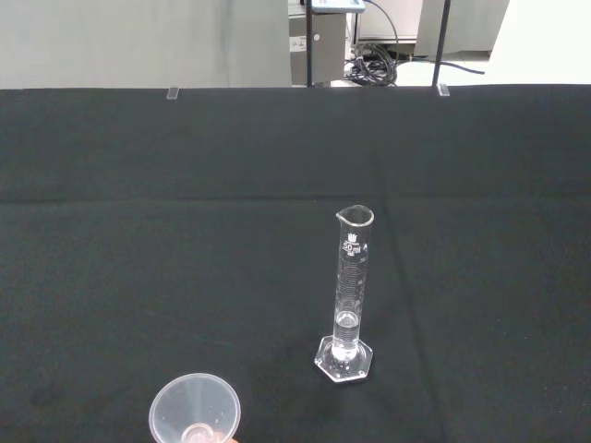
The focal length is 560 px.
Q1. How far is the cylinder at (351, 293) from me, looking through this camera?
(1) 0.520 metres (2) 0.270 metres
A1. (1)

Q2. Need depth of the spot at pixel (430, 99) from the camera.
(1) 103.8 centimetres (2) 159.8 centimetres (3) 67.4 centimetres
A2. (1)

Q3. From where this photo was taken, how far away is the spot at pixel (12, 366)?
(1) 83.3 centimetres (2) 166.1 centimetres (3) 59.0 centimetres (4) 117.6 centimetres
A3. (3)

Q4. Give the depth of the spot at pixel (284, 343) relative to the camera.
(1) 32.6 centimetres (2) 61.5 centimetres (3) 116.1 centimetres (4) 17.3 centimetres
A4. (2)

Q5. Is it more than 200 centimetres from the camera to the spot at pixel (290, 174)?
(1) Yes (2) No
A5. (2)

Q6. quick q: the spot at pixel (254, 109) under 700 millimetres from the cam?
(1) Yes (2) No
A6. (2)

